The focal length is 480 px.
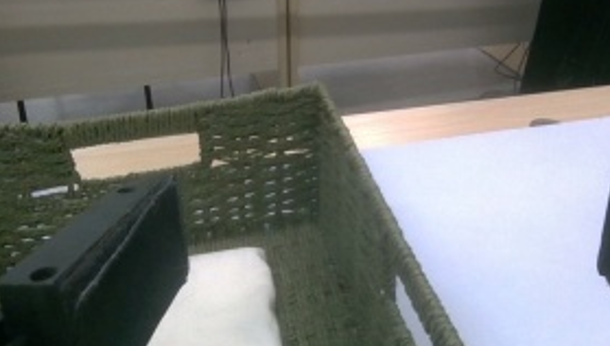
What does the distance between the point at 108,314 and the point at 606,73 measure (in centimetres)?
163.5

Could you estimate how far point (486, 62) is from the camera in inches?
85.18

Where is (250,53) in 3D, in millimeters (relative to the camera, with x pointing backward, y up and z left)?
(-1510, 377, 169)

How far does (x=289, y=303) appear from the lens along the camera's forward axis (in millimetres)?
318

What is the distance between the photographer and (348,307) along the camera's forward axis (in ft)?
1.03

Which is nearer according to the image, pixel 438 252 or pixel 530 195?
pixel 438 252

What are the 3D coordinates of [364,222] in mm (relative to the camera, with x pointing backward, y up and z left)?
(-255, -26, -32)

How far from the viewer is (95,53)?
4.487 ft

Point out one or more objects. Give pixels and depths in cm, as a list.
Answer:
- basket [364, 228]: 25.6 cm
- bare table [514, 250]: 36.1 cm

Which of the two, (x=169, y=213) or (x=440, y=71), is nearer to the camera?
(x=169, y=213)

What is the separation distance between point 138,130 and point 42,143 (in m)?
0.06

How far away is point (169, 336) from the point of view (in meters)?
0.29

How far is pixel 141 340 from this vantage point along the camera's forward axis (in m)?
0.08

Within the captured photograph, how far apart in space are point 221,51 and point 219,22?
3.46 inches

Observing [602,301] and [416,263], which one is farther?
[602,301]

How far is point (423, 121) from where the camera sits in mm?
551

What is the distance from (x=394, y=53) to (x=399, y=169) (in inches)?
50.93

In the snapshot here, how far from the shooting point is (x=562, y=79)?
55.38 inches
